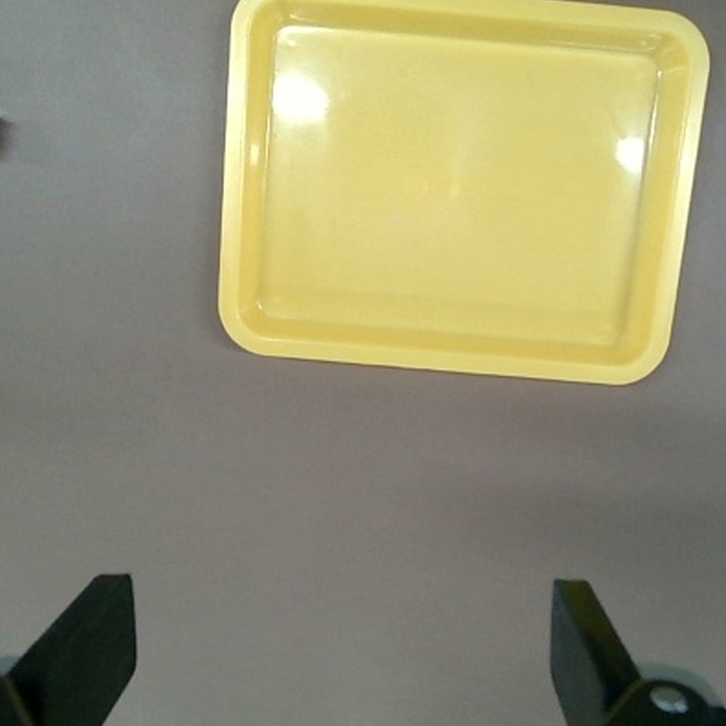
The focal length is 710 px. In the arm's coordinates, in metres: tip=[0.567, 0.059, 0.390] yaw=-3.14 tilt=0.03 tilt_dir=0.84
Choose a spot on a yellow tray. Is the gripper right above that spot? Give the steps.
Yellow tray: pixel (459, 167)
Going straight down, the gripper lands at: (387, 347)
Offset right in the picture: about 0.054 m
Offset up in the picture: about 0.133 m
Picture right, in the arm's axes = (cos(yaw), sin(yaw)) = (cos(-3.14), sin(-3.14)) = (-1.000, -0.002)
Picture up, in the arm's axes = (-sin(yaw), cos(yaw)) = (0.002, -1.000)
Move = offset right * picture right + offset up * picture up = 0.054 * (-1.000, -0.002) + 0.133 * (0.002, -1.000) = (-0.054, -0.133) m
New position = tip + move = (0.567, 0.059) + (-0.054, -0.133) = (0.513, -0.074) m
Distance to move = sqrt((-0.054)^2 + (-0.133)^2) = 0.144 m
Lined up (within 0.02 m)? 0.144 >= 0.02, so no
